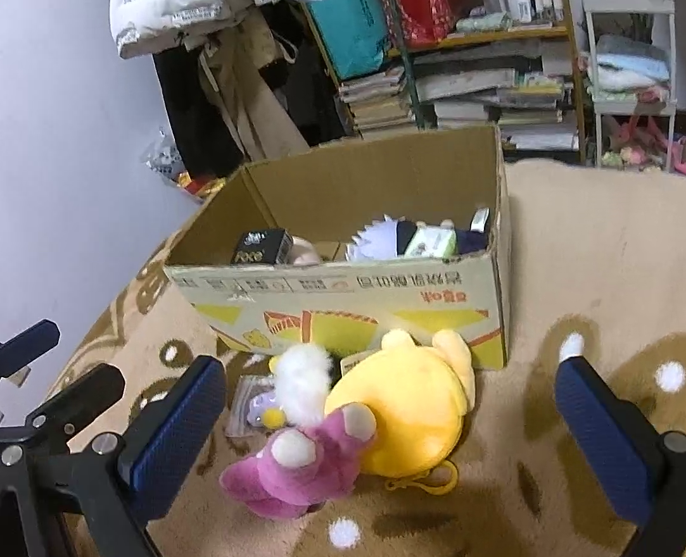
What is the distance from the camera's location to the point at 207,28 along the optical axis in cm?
83.7

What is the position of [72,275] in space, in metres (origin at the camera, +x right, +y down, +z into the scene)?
(-0.886, 0.009, 1.051)

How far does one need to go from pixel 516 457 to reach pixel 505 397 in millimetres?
43

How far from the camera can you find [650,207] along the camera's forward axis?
0.28 meters

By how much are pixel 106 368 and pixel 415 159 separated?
263 millimetres

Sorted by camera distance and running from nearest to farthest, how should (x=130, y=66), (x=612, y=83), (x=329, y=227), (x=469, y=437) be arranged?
(x=469, y=437) → (x=329, y=227) → (x=612, y=83) → (x=130, y=66)

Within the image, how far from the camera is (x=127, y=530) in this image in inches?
1.94

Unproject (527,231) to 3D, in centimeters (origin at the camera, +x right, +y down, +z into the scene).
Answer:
(16.5, -4.0, 32.2)

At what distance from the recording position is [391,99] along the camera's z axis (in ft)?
3.28

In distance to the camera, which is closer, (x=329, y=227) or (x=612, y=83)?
(x=329, y=227)

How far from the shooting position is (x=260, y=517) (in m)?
0.24

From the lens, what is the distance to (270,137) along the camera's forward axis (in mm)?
1171

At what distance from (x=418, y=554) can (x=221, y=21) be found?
45.76 inches

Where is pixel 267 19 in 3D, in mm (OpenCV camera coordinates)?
(-256, -779, 992)

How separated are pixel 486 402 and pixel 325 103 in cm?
113.7

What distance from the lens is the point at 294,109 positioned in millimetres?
1192

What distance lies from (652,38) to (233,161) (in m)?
1.27

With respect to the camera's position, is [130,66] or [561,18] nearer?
[561,18]

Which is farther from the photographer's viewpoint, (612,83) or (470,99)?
(470,99)

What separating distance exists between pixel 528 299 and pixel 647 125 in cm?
99.9

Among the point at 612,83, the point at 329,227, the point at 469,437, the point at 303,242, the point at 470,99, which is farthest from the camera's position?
the point at 470,99

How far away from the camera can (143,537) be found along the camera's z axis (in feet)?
0.16

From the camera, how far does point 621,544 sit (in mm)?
136
